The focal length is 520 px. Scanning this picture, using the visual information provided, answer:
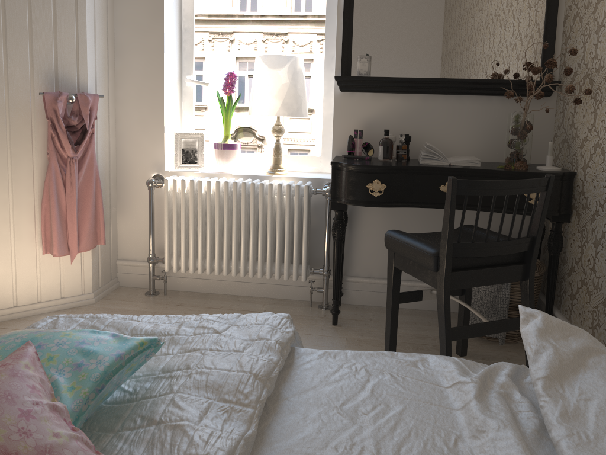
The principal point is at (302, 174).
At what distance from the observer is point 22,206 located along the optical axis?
255 cm

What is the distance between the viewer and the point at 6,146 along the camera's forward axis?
2.48 m

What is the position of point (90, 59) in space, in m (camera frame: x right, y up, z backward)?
(-1.09, 0.59, -2.68)

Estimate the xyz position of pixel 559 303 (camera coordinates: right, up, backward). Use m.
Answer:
(1.21, -0.61, -2.47)

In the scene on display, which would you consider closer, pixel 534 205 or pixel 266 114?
pixel 534 205

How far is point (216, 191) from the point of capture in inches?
109

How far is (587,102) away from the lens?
7.38ft

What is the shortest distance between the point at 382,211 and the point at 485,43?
3.33ft

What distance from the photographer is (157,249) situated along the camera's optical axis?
303 centimetres

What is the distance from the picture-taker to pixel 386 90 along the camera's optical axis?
8.92 feet

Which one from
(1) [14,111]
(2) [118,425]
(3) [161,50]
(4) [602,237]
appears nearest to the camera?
(2) [118,425]

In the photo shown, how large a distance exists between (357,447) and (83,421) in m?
0.47

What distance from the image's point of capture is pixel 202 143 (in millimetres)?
3011

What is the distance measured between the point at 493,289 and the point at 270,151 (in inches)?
57.2

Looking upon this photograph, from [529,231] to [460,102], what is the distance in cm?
98

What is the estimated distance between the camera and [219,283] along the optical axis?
299 cm

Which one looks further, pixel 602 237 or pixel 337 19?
pixel 337 19

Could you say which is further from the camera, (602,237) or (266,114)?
(266,114)

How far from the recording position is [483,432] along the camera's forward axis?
930mm

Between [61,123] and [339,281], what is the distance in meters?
1.56

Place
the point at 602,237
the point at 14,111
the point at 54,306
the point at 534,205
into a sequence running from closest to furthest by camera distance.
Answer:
the point at 534,205, the point at 602,237, the point at 14,111, the point at 54,306

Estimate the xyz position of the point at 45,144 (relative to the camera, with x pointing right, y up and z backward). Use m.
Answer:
(-1.27, 0.15, -2.58)

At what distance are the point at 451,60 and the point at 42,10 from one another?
6.66 ft
